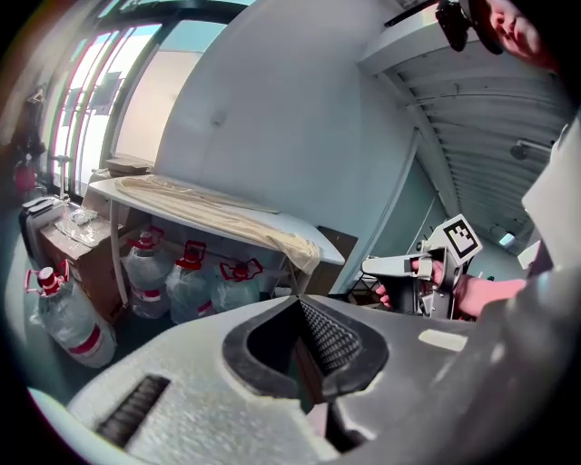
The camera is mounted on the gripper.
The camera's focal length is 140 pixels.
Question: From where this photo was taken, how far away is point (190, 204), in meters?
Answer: 0.459 m

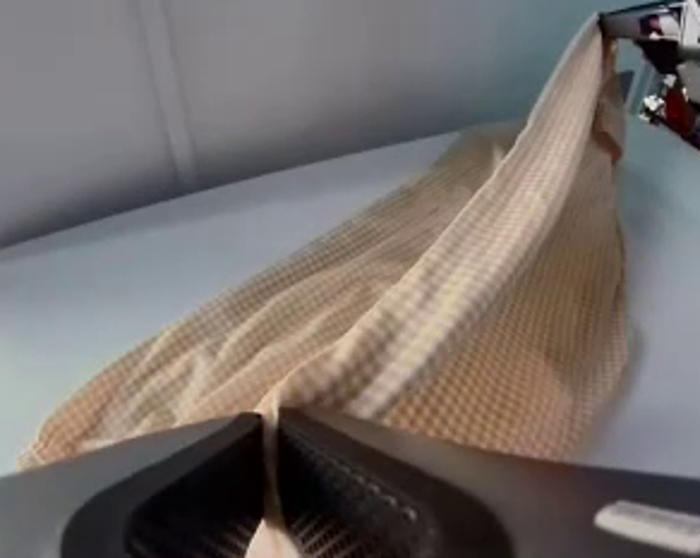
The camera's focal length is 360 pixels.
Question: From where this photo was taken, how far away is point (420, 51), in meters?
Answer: 0.489 m

